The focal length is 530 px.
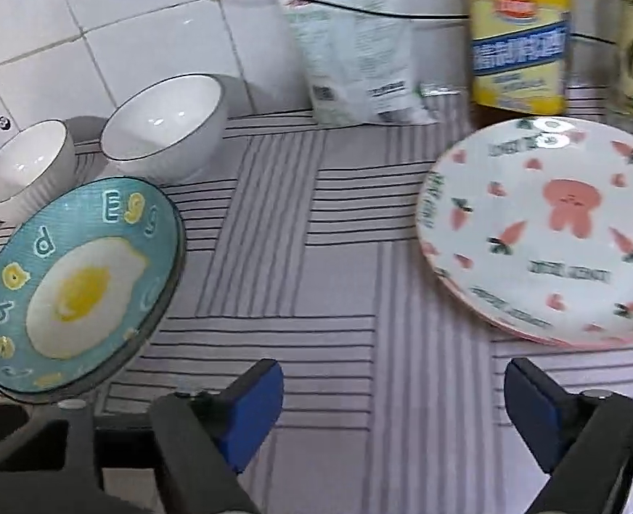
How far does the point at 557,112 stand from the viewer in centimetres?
35.1

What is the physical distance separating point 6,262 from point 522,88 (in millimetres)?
419

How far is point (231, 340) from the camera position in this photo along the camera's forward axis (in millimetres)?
330

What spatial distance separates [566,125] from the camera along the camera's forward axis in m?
0.346

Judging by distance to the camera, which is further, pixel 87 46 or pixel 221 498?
pixel 87 46

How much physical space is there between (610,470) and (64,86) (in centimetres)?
54.0

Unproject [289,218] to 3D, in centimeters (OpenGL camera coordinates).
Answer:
(-1.9, 2.7, -38.3)

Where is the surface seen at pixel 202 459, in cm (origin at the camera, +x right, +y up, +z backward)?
(-1.7, -2.9, -7.5)

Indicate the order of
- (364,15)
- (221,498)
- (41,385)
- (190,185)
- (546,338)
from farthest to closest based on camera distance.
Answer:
(190,185)
(364,15)
(41,385)
(546,338)
(221,498)

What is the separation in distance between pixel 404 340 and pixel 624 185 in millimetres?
185

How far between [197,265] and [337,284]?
10.5 centimetres

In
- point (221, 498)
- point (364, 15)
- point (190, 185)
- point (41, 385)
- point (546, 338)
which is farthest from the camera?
point (190, 185)

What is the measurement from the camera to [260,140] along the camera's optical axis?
1.476ft

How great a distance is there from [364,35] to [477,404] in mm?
261

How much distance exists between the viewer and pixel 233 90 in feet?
1.532

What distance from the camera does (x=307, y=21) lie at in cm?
36.8

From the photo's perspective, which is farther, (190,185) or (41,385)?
(190,185)

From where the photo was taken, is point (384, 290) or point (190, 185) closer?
point (384, 290)

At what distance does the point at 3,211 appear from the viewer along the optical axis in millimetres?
404

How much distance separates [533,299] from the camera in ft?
0.948

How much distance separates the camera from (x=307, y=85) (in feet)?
1.351

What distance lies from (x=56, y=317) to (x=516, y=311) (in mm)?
315

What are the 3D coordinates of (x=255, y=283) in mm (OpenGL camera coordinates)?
(-40, -17, -353)
